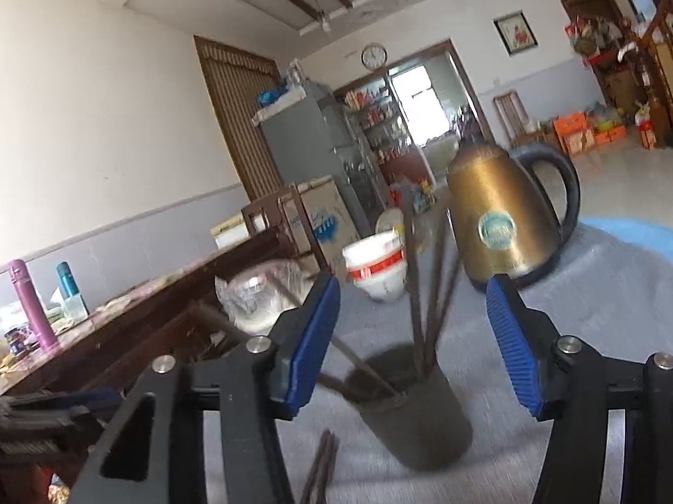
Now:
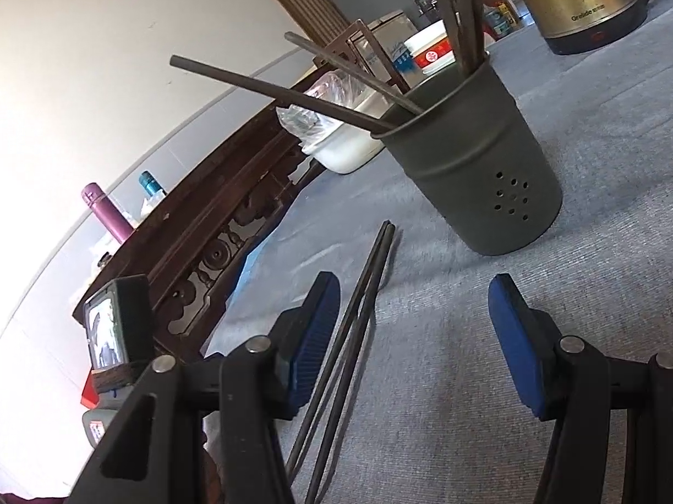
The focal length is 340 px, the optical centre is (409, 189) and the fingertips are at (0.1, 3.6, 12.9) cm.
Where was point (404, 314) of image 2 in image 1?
out of view
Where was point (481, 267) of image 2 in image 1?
[413, 479]
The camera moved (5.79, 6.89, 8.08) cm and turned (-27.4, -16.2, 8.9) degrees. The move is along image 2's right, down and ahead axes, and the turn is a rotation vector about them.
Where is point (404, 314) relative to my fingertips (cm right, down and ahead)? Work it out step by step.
In image 1: out of view, so can't triangulate
Depth ≈ 20.8 cm
Right of the camera ≈ -0.4 cm
Down from the camera ≈ 8.0 cm
From the fingertips = (right, down, depth) - fingertips = (-0.4, 8.0, 20.8) - (0.1, 3.6, 12.9) = (-0.5, 4.4, 7.9) cm
Would closing now pinch that exact spot? no
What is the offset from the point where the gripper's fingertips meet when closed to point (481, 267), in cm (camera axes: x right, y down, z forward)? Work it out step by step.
In image 1: (413, 479)
Lens distortion: too large to triangulate
Depth ≈ 19.7 cm
Right of the camera ≈ 4.3 cm
Down from the camera ≈ 4.7 cm
From the fingertips = (right, down, depth) - fingertips = (4.3, 4.7, 19.7) - (0.1, 3.6, 12.9) = (4.2, 1.1, 6.8) cm
Would closing now pinch that exact spot? no
